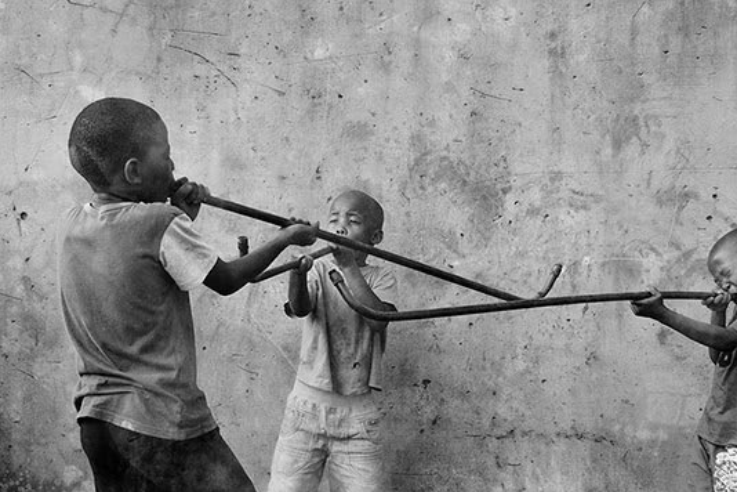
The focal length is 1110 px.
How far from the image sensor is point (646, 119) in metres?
4.36

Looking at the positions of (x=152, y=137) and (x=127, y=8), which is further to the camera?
(x=127, y=8)

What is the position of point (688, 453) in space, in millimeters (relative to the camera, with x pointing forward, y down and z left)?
(4346, 819, -1259)

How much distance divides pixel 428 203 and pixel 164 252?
65.2 inches

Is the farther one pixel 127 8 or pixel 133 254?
pixel 127 8

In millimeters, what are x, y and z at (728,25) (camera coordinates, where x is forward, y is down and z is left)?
(4299, -841, -1377)

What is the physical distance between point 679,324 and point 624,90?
1077 millimetres

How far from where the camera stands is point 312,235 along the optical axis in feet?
11.0

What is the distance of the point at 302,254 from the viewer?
176 inches

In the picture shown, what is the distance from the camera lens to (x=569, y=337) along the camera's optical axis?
444 centimetres

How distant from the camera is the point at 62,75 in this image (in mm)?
4859

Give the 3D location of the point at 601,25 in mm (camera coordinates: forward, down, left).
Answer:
(4391, -859, -910)

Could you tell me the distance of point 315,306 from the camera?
4268 millimetres

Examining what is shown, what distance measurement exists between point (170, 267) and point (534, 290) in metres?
1.85

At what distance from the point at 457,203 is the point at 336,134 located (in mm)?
576

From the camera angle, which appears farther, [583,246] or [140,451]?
[583,246]

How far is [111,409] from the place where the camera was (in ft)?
10.2

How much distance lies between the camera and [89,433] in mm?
3166

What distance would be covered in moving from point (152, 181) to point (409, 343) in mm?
1648

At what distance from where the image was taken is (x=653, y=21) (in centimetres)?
435

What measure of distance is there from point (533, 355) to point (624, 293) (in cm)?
62
